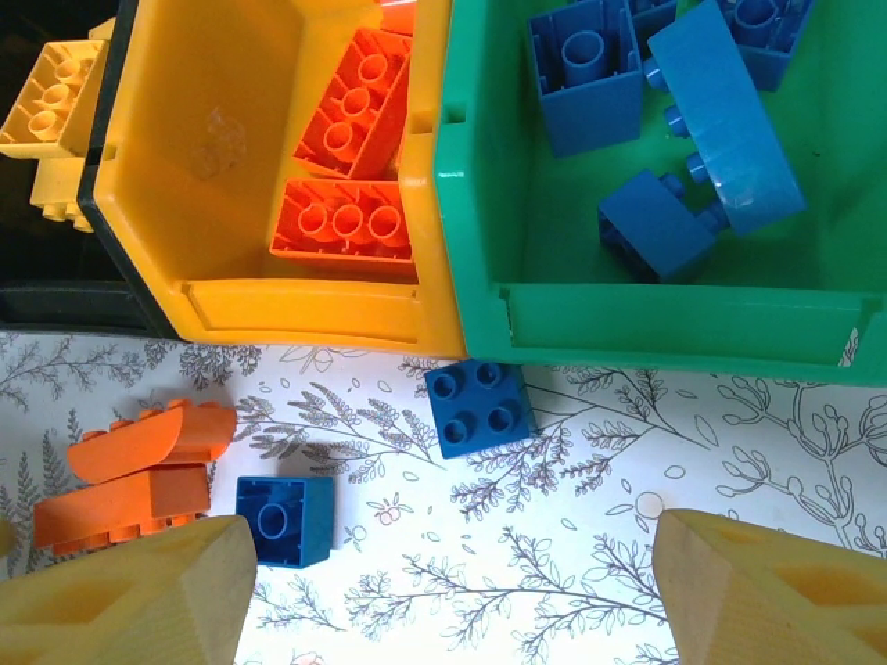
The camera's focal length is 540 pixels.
[request] When laying out callouts, which side of the blue brick at pixel (x=287, y=511), left or right, is nearer the gripper?
[reply] right
[request] When the blue four-stud lego at pixel (x=586, y=56) is pulled away from the blue brick at pixel (x=287, y=511), which side of the blue four-stud lego at pixel (x=586, y=56) goes last, right or left?
[reply] left
[request] Once the picture is rotated 180 degrees, which would have the larger top-origin y pixel value, the blue four-stud lego at pixel (x=586, y=56) or the blue brick at pixel (x=287, y=511)?
[reply] the blue four-stud lego
[request] Treated as a south-up map, would the blue brick at pixel (x=287, y=511) lie to the north of the blue four-stud lego at pixel (x=586, y=56)?
[reply] yes
